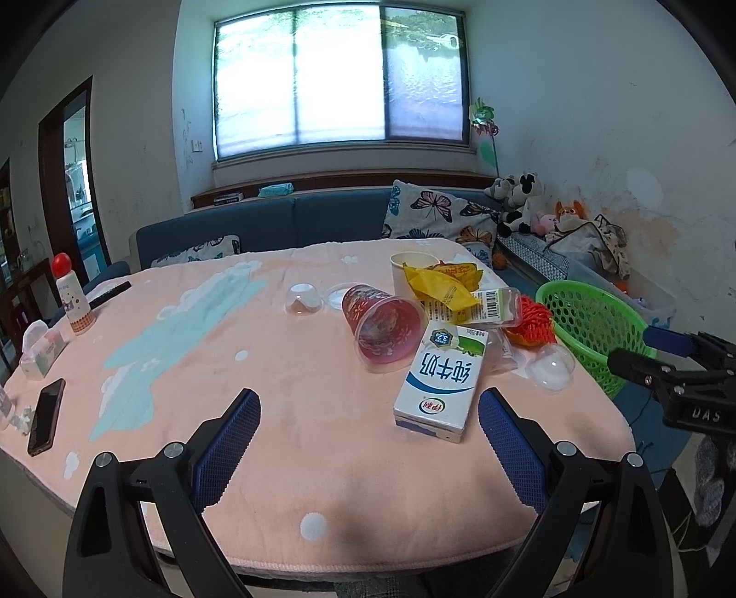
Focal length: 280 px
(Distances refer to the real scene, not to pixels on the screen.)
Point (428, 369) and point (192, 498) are 22 cm apart.
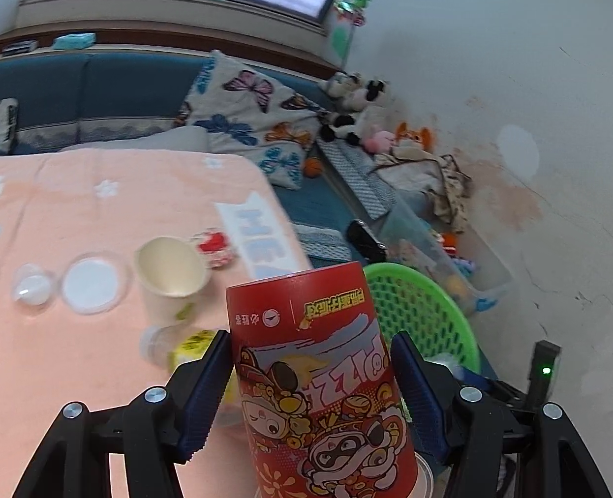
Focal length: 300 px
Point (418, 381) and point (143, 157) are 57 cm apart.
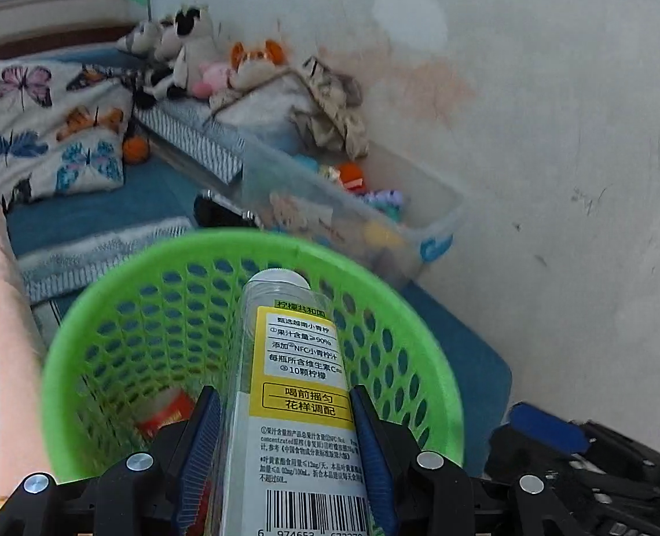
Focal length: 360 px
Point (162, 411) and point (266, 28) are 105 cm apart.
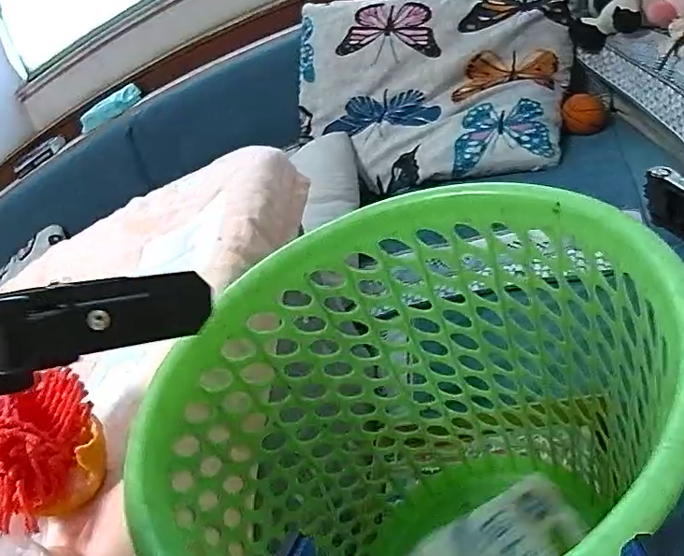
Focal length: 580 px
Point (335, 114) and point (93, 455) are 106 cm apart.
